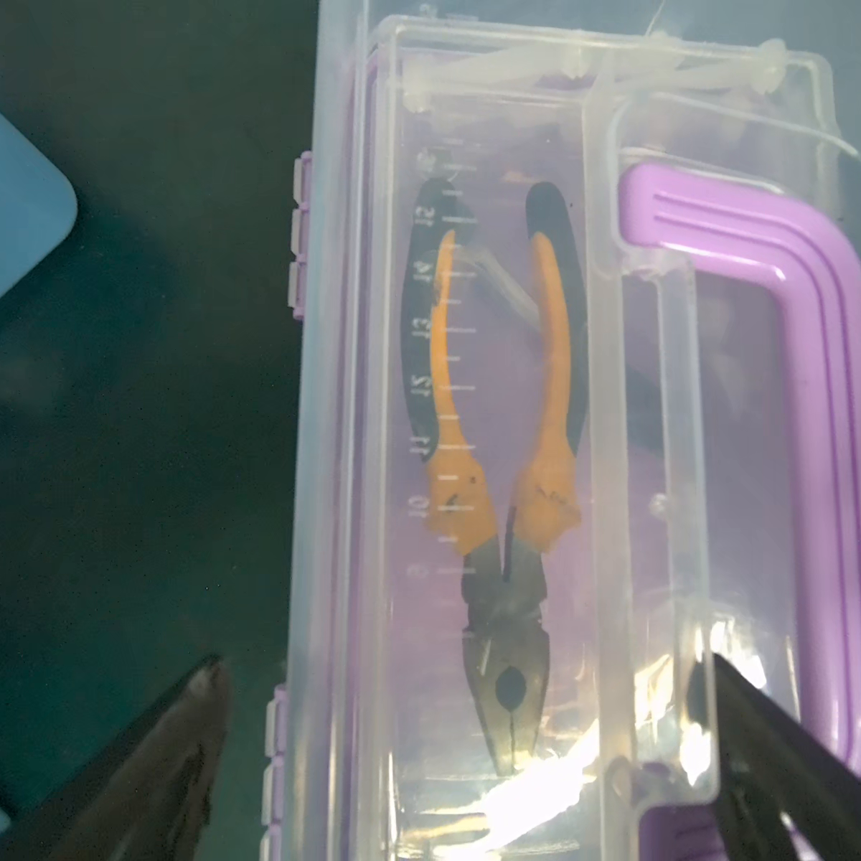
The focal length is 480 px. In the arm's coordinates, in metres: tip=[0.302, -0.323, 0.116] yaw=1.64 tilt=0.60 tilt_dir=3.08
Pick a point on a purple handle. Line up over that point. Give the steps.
Purple handle: at (749, 234)
Going straight down, the gripper lands at: (437, 587)
Gap right in the image ≈ 0.066 m
Gap up in the image ≈ 0.092 m
Image right, in the arm's axes = (cos(yaw), sin(yaw)) = (cos(1.64), sin(1.64)) = (-0.069, 0.998)
Image up, in the arm's axes = (-sin(yaw), cos(yaw)) = (-0.998, -0.069)
Move = gap right × image right + gap up × image up = 0.066 × (-0.069, 0.998) + 0.092 × (-0.998, -0.069) = (-0.096, 0.060) m
New position = tip + move = (0.302, -0.323) + (-0.096, 0.060) = (0.206, -0.263) m
Distance to move = √((-0.096)² + 0.060²) = 0.113 m
Already lined up (within 0.02 m)? 0.113 ≥ 0.02, so no
